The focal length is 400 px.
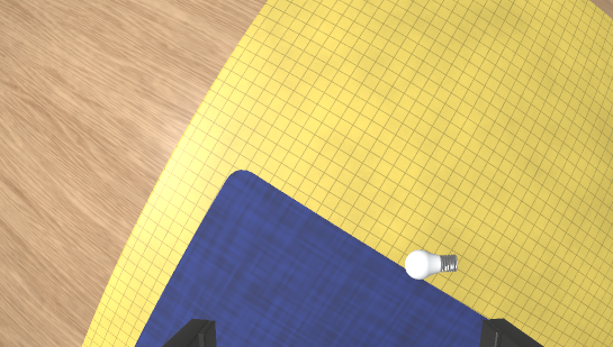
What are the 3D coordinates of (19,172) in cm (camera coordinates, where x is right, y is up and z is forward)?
(-85.7, 1.1, 99.4)

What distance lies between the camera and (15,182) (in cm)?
99.5

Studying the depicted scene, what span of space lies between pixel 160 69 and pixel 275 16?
786mm

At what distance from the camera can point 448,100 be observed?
26.4cm

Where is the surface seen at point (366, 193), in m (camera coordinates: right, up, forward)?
(0.040, -0.013, 0.267)

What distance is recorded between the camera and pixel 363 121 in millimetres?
269

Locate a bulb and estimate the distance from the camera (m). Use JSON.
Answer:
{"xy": [429, 264], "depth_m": 0.243}

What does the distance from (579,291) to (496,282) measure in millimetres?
77

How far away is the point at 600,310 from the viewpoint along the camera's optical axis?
0.818ft

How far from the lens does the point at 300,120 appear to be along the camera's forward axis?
27.2 centimetres

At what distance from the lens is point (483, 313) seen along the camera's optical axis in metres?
0.258

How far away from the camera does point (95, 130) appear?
97.3cm

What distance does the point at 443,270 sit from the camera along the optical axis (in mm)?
248
